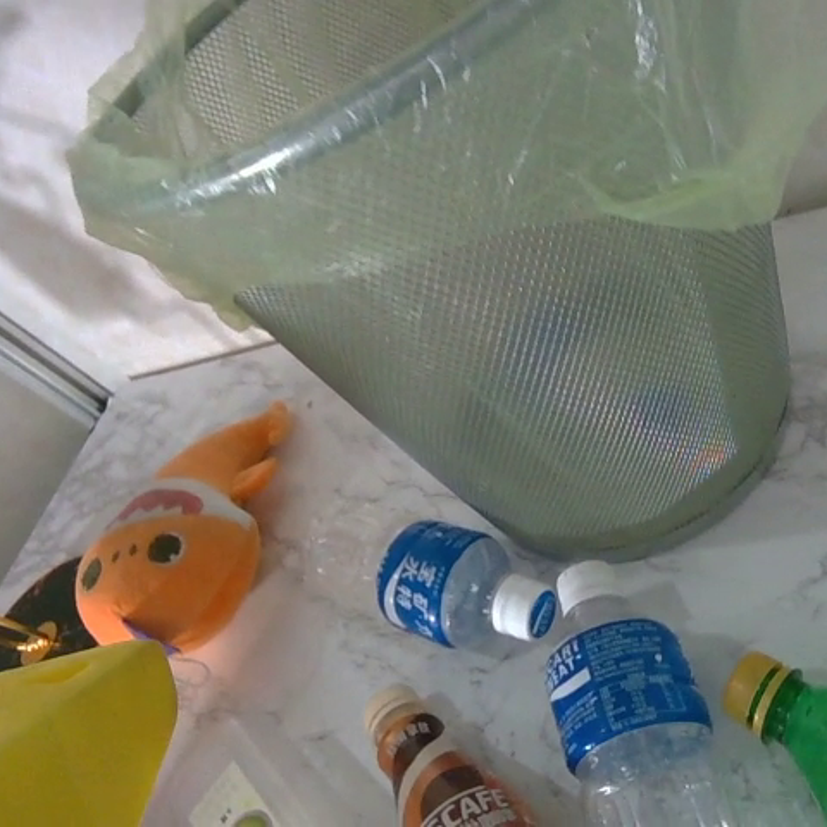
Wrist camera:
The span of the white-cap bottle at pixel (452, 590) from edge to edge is 6 cm.
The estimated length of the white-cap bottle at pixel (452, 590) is 9 cm.
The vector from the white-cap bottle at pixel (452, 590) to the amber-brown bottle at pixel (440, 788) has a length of 9 cm.
